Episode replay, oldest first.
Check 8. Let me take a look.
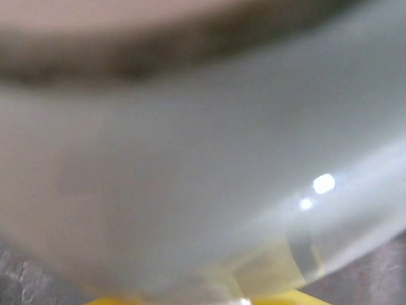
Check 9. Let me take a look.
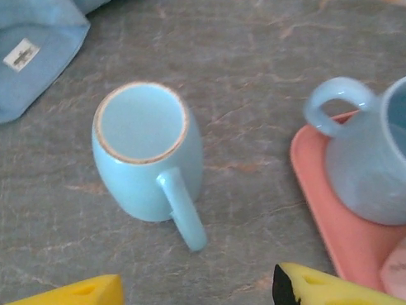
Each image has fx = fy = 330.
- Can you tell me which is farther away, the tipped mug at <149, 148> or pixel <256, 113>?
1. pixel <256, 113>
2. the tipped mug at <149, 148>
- 1
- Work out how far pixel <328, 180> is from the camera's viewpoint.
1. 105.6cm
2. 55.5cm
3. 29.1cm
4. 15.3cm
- 3
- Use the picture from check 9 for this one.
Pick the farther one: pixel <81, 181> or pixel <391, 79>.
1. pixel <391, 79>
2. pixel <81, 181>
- 1
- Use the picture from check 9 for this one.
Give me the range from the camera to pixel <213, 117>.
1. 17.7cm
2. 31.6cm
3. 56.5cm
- 2
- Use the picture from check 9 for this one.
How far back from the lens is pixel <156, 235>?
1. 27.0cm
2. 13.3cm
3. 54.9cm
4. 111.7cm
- 1
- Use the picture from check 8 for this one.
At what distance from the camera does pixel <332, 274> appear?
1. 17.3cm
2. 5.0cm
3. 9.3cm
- 1
